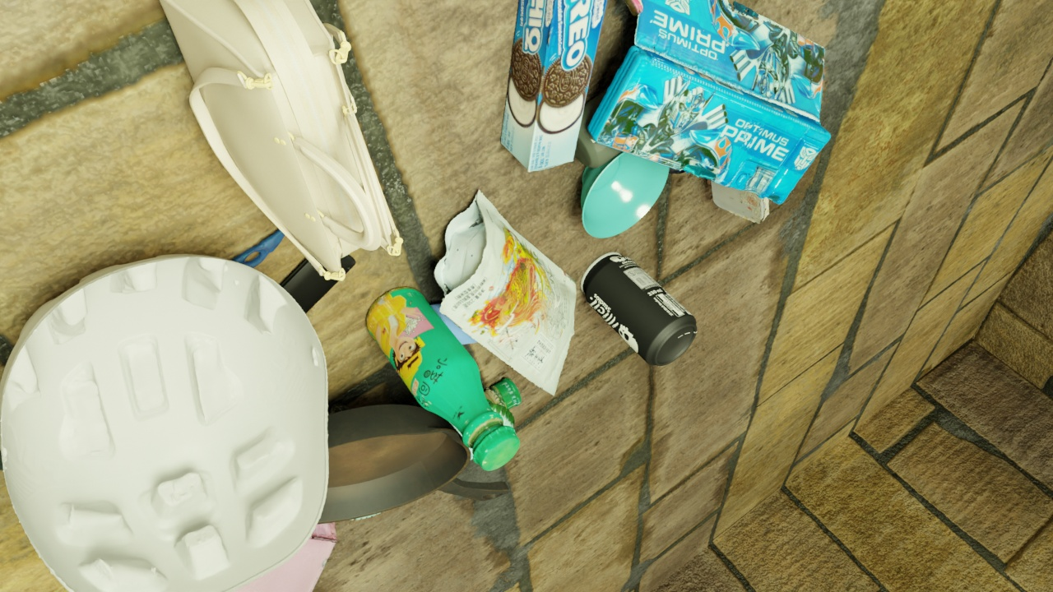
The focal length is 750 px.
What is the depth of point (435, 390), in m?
0.700
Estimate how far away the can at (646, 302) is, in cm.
95.0
